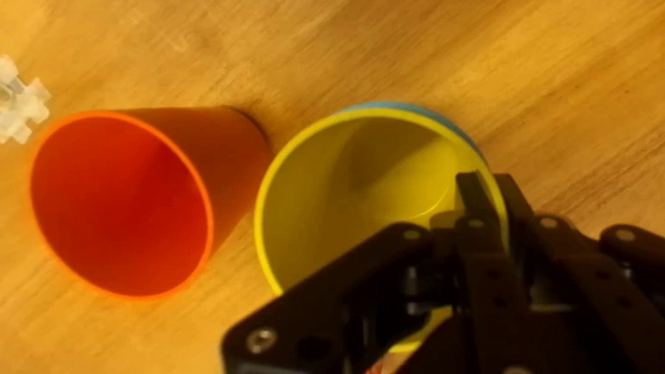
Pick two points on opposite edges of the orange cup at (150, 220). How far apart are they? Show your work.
True size: about 7.6 cm
Opposite edges: (148, 109), (152, 298)
Size in pixels = sqrt((152 - 148)^2 + (298 - 109)^2) = 189 px
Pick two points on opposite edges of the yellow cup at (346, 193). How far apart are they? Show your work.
True size: about 7.8 cm
Opposite edges: (255, 214), (484, 162)
Size in pixels = sqrt((484 - 255)^2 + (214 - 162)^2) = 235 px
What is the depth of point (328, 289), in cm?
9.8
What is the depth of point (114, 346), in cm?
30.2
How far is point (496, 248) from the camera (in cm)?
11.3
